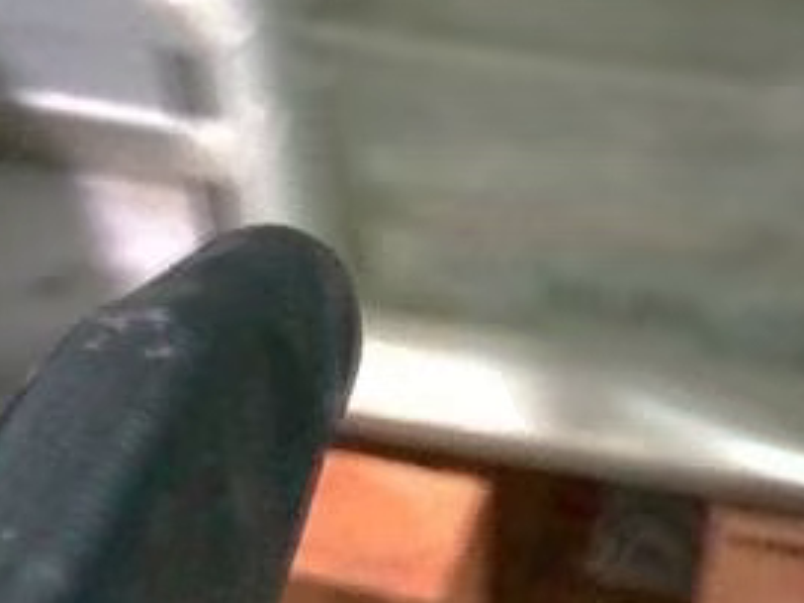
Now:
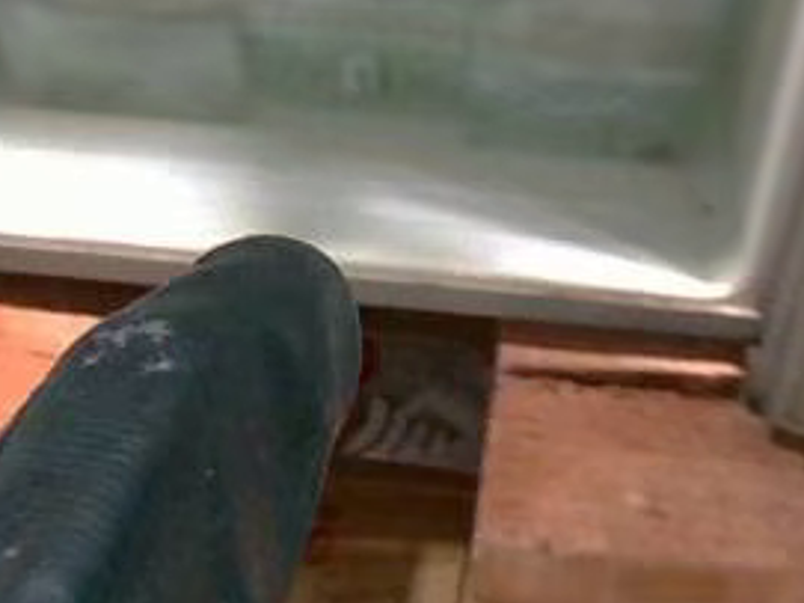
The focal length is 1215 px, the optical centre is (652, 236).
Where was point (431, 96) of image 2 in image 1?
[677, 323]
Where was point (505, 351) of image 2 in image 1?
[724, 523]
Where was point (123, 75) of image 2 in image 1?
[456, 295]
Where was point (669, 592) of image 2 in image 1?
out of view
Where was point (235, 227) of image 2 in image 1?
[533, 417]
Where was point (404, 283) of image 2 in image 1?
[654, 469]
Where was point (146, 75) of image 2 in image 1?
[473, 296]
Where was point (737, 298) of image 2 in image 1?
out of view
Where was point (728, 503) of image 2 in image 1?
out of view
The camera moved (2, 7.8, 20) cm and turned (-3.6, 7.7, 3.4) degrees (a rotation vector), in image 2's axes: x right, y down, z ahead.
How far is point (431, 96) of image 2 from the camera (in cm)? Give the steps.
Match in image 1: (677, 323)
Lens distortion: small
With the camera's turn undone = (677, 323) rotated by (3.6, -7.7, -3.4) degrees = (516, 250)
Disparity in y = 250 - 96 = 154 px
Pixels from centre = 250 - 236 = 14 px
Depth = (focal length * move down - pixels from centre * move ahead) / disparity = (1215 * 7.8 - 14 * 20) / 154 = (9477 - 280) / 154 = 9197 / 154 = 59.7 cm
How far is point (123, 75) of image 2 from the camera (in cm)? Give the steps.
Match in image 1: (456, 295)
Lens distortion: small
With the camera's turn undone = (456, 295) rotated by (3.6, -7.7, -3.4) degrees = (286, 236)
Disparity in x = 286 - 123 = 163 px
Pixels from centre = 286 - 652 = -366 px
Depth = (focal length * move right - pixels from centre * move ahead) / disparity = (1215 * 2 - (-366) * 20) / 163 = (2430 - (-7320)) / 163 = 9750 / 163 = 59.8 cm
